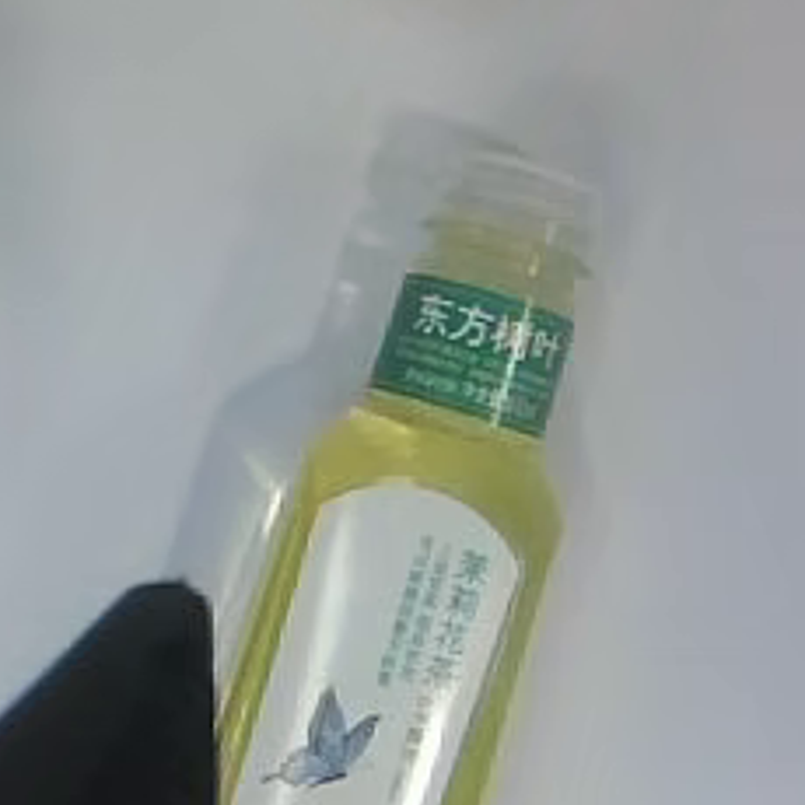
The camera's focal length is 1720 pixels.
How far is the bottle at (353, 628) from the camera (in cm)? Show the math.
Actual size ~ 5.6 cm
Edge pixels: (256, 600), (515, 677)
Size in the image = sqrt((515 - 256)**2 + (677 - 600)**2) = 270 px
Distance = focal length * actual size / size in the image = 1720 * 5.6 / 270 = 35.7 cm
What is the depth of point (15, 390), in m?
0.407
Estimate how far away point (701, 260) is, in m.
0.426
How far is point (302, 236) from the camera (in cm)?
41.7
